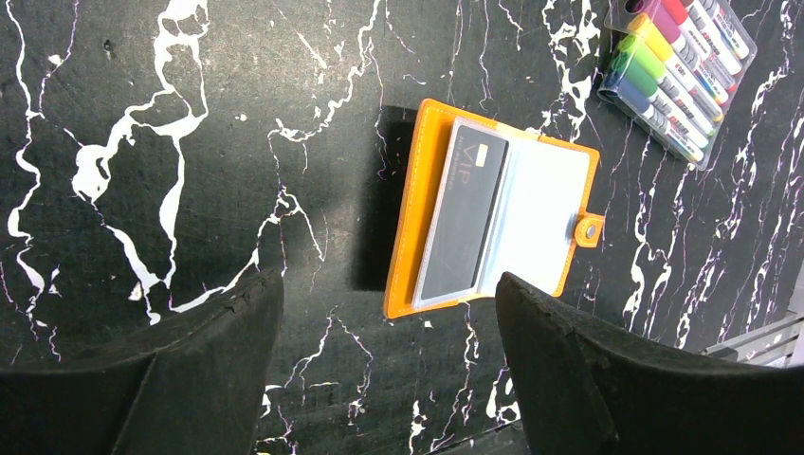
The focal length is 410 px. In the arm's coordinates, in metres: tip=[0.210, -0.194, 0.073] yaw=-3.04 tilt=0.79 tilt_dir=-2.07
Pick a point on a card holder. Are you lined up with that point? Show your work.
Card holder: pixel (518, 231)
Spot straight below the gripper: (329, 241)
Error right in the image ≈ 0.115 m
Error up in the image ≈ -0.007 m (measured in the arm's xy plane; from this camera angle, the point appears above the landing spot)
Image right, in the arm's axes = (cos(yaw), sin(yaw)) = (cos(-3.04), sin(-3.04)) = (-0.995, -0.101)
Image up, in the arm's axes = (-sin(yaw), cos(yaw)) = (0.101, -0.995)
Move = error right × image right + error up × image up = 0.115 × (-0.995, -0.101) + (-0.007) × (0.101, -0.995) = (-0.115, -0.005) m
Target = tip + move = (0.210, -0.194) + (-0.115, -0.005) = (0.095, -0.199) m
Distance to move = √((-0.115)² + (-0.005)²) = 0.115 m
Lined up (within 0.02 m)? 0.115 ≥ 0.02, so no
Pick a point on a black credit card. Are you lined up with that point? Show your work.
Black credit card: pixel (473, 171)
Spot straight below the gripper: (329, 241)
Error right in the image ≈ 0.068 m
Error up in the image ≈ 0.033 m
Image right, in the arm's axes = (cos(yaw), sin(yaw)) = (cos(-3.04), sin(-3.04)) = (-0.995, -0.101)
Image up, in the arm's axes = (-sin(yaw), cos(yaw)) = (0.101, -0.995)
Move = error right × image right + error up × image up = 0.068 × (-0.995, -0.101) + 0.033 × (0.101, -0.995) = (-0.064, -0.040) m
Target = tip + move = (0.210, -0.194) + (-0.064, -0.040) = (0.146, -0.234) m
Distance to move = √((-0.064)² + (-0.040)²) = 0.075 m
Lined up (within 0.02 m)? 0.075 ≥ 0.02, so no
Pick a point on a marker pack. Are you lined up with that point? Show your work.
Marker pack: pixel (685, 49)
Spot straight below the gripper: (329, 241)
Error right in the image ≈ 0.251 m
Error up in the image ≈ 0.106 m
Image right, in the arm's axes = (cos(yaw), sin(yaw)) = (cos(-3.04), sin(-3.04)) = (-0.995, -0.101)
Image up, in the arm's axes = (-sin(yaw), cos(yaw)) = (0.101, -0.995)
Move = error right × image right + error up × image up = 0.251 × (-0.995, -0.101) + 0.106 × (0.101, -0.995) = (-0.239, -0.131) m
Target = tip + move = (0.210, -0.194) + (-0.239, -0.131) = (-0.029, -0.325) m
Distance to move = √((-0.239)² + (-0.131)²) = 0.273 m
Lined up (within 0.02 m)? 0.273 ≥ 0.02, so no
